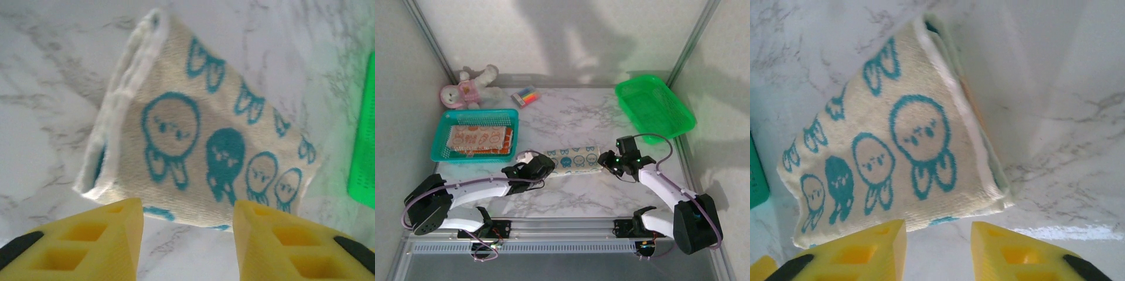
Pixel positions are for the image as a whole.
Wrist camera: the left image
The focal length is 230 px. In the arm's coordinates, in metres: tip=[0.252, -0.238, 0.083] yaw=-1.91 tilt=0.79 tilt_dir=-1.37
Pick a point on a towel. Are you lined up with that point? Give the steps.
Towel: pixel (199, 135)
Where the gripper would land, going straight down: (144, 187)
Gap right in the image ≈ 0.058 m
Gap up in the image ≈ 0.023 m
Image right, in the arm's axes = (cos(yaw), sin(yaw)) = (cos(-1.91), sin(-1.91)) = (-0.333, -0.943)
Image up, in the arm's axes = (-sin(yaw), cos(yaw)) = (0.943, -0.333)
Move = gap right · image right + gap up · image up = 0.058 · (-0.333, -0.943) + 0.023 · (0.943, -0.333) = (0.002, -0.062) m
New position = tip + move = (0.252, -0.238) + (0.002, -0.062) = (0.254, -0.300) m
Distance to move = √(0.002² + (-0.062)²) = 0.062 m
Lined up (within 0.02 m)? 0.062 ≥ 0.02, so no
